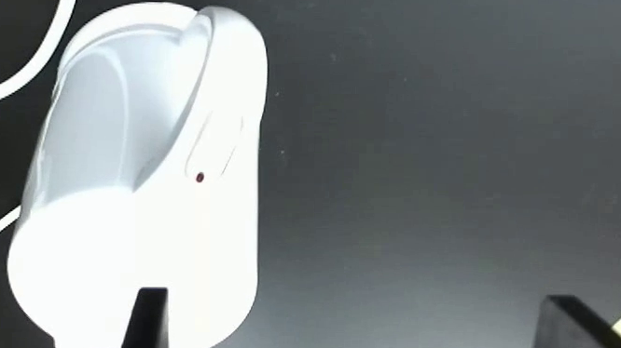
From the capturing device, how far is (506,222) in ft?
1.869

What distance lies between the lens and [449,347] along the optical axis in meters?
0.672

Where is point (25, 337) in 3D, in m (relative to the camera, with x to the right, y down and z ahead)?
(-0.269, 0.154, 0.611)

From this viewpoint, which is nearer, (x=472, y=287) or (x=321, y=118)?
(x=321, y=118)

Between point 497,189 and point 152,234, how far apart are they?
0.323 meters

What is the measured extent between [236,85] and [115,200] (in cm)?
7.3

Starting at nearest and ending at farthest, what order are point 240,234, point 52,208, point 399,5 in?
point 52,208
point 240,234
point 399,5

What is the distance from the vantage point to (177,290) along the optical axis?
0.325 metres

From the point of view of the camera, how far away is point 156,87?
35.8 centimetres

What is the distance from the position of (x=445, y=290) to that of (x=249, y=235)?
32.1 centimetres

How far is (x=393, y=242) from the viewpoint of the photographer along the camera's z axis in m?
0.572

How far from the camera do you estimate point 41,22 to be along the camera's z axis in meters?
0.421

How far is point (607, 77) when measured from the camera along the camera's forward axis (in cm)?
49.2

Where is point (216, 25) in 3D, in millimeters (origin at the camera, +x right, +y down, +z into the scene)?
(-43, -68, 318)

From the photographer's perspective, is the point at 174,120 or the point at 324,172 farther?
the point at 324,172

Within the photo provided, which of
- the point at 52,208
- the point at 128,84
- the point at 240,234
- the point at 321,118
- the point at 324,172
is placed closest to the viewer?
the point at 52,208

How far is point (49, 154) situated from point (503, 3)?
0.946 feet

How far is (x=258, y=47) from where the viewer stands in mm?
321

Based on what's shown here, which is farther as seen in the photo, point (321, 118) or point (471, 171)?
point (471, 171)

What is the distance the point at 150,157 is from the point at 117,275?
0.194 feet

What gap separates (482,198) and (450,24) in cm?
15.6

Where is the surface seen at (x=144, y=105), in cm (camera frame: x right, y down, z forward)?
(-8.4, -3.5, 34.6)

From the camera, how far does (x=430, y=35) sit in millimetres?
457
